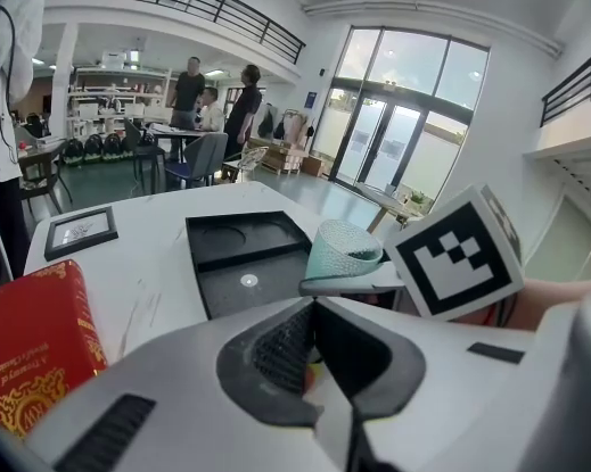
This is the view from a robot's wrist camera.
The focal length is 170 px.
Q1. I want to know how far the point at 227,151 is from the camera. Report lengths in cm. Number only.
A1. 175.9

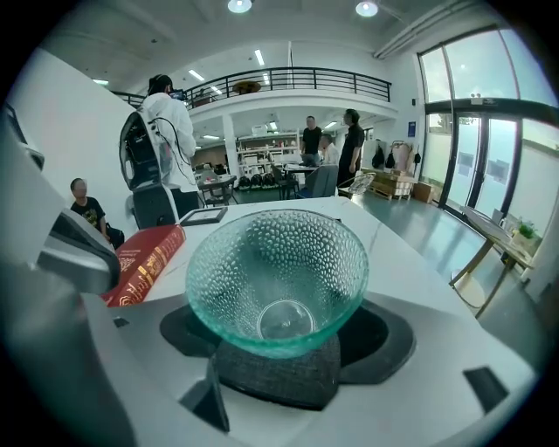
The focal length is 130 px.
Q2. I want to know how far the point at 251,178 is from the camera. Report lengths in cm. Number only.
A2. 349.5

